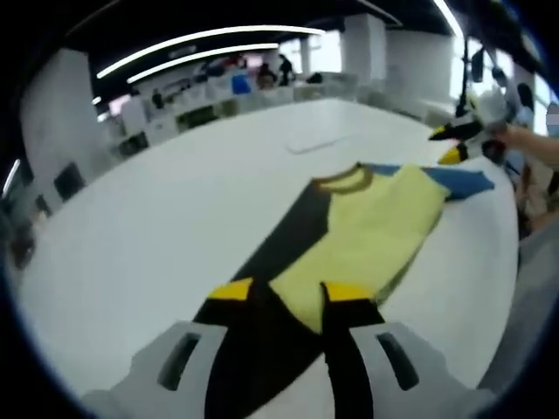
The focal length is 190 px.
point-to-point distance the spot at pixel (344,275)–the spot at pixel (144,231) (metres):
0.342
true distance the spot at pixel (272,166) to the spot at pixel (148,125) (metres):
1.990
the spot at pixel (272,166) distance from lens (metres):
0.405
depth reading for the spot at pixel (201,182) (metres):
0.383
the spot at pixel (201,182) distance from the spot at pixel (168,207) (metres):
0.096
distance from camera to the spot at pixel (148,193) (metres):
0.374
